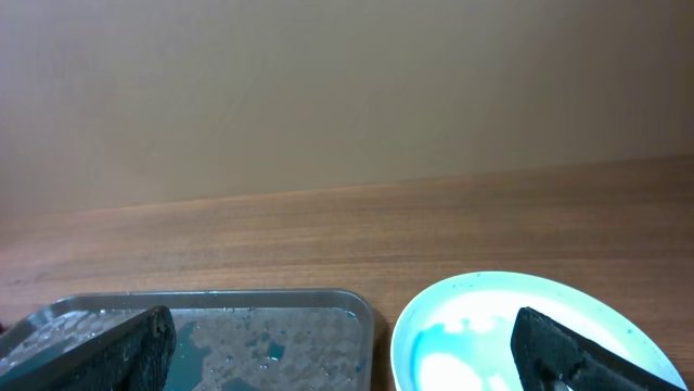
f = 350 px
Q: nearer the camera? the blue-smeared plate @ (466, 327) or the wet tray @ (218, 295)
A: the blue-smeared plate
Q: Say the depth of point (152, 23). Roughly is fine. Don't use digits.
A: fifty-five centimetres
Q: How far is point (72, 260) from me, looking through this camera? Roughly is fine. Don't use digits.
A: fifty-four centimetres
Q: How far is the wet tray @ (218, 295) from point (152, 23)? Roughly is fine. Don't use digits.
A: forty-five centimetres
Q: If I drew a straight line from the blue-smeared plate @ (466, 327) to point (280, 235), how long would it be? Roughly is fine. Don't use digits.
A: thirty centimetres
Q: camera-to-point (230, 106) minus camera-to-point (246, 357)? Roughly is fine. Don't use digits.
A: twenty-eight centimetres
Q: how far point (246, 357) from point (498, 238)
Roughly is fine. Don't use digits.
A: thirty-one centimetres
